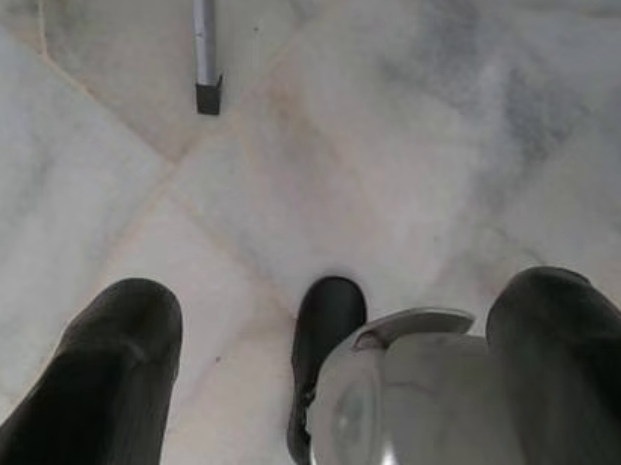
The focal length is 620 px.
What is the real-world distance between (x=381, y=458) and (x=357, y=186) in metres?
0.373

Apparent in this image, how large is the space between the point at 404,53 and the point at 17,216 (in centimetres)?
40.8

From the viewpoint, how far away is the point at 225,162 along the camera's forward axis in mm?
601

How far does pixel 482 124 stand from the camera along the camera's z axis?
0.621 m

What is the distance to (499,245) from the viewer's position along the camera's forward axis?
616 mm

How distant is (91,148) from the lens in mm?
593

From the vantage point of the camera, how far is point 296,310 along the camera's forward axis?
601 millimetres

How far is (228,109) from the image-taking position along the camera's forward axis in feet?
1.976

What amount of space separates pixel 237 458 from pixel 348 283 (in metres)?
0.205

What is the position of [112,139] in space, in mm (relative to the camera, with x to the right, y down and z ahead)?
(-191, -89, 595)

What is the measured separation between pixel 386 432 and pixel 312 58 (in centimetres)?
43.4

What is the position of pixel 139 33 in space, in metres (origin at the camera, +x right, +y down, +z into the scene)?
(-0.164, -0.190, 0.598)

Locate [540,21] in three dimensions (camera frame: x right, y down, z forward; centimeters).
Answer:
(22.6, -20.7, 62.9)

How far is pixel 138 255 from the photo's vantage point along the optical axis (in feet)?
1.946

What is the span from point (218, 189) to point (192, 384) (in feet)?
0.632

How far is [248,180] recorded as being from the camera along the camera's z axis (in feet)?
1.976

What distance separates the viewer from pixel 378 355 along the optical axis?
29.6 cm

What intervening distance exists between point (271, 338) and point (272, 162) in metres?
0.173
